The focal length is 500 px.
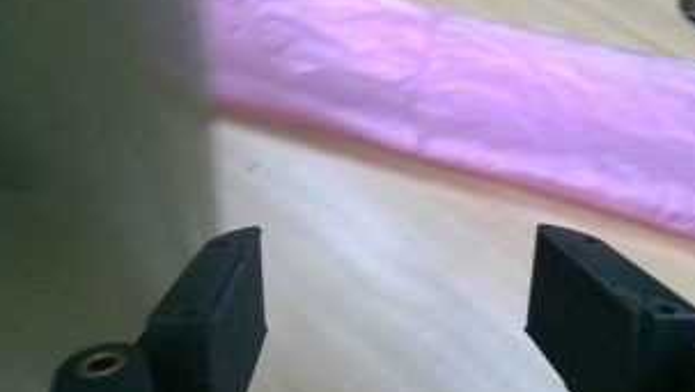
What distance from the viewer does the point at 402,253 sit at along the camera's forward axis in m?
0.19

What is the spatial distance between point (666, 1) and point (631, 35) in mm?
49

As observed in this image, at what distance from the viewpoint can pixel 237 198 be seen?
0.20 meters

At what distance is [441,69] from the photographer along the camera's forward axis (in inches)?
9.78

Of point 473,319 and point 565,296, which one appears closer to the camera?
point 565,296

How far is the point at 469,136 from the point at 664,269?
9.5 centimetres

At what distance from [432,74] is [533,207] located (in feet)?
0.28

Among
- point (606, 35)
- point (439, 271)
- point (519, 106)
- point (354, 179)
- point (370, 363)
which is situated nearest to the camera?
point (370, 363)

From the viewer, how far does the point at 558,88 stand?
0.25m

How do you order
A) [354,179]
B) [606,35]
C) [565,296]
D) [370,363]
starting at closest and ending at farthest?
[565,296]
[370,363]
[354,179]
[606,35]

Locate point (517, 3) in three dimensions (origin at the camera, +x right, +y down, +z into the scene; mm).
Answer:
(96, -109, 287)

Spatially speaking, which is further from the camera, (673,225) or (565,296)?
(673,225)

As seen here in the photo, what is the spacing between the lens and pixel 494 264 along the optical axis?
18.7cm

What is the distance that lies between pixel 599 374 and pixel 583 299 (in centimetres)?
1.2

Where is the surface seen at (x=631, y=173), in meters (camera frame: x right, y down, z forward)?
(0.126, -0.010, 0.219)

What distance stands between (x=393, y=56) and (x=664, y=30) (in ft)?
0.53

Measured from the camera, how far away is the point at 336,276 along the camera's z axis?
17.9 cm

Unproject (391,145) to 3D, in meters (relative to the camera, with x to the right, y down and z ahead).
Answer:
(0.019, -0.022, 0.217)

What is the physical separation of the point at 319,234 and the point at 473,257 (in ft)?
0.19

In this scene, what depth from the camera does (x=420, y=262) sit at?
185 mm

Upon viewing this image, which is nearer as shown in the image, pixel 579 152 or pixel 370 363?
pixel 370 363

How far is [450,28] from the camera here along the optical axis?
26.8cm

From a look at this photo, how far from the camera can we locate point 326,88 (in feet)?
0.77
